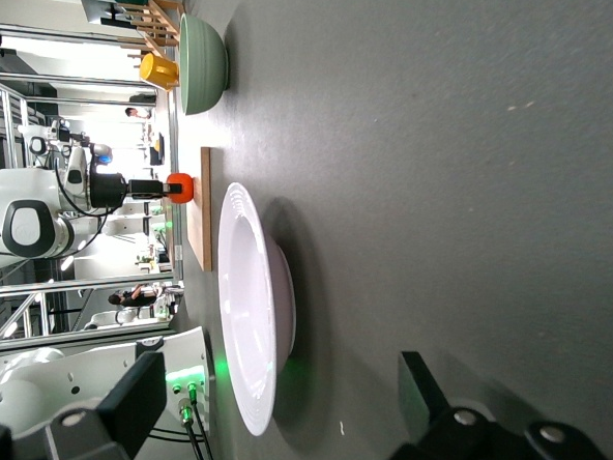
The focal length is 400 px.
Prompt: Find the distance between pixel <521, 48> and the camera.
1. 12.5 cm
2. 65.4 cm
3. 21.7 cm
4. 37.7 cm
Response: 1

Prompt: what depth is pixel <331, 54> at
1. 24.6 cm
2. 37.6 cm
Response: 1

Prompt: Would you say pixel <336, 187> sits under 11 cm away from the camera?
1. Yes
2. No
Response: 2

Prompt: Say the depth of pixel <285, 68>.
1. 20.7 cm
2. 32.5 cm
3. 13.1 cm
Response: 2

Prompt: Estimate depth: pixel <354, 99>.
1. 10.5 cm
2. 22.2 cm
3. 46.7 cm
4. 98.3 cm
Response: 2

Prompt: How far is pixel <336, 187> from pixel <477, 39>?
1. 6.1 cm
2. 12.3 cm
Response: 2

